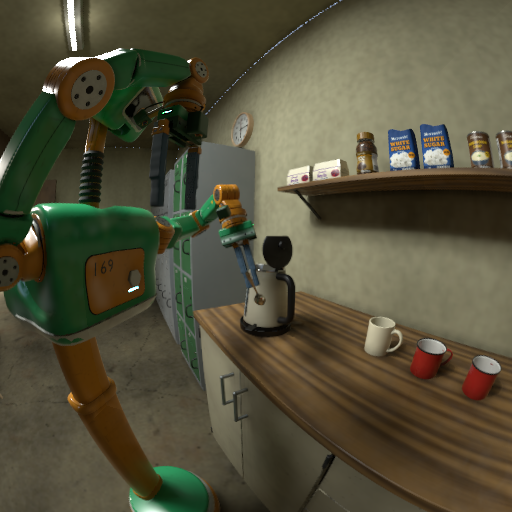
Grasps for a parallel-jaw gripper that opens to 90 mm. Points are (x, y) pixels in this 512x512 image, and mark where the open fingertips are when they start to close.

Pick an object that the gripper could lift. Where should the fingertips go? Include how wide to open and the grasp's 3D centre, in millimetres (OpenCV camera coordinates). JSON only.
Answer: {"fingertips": [[465, 372], [493, 387]], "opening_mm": 90, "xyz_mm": [499, 277, 251]}

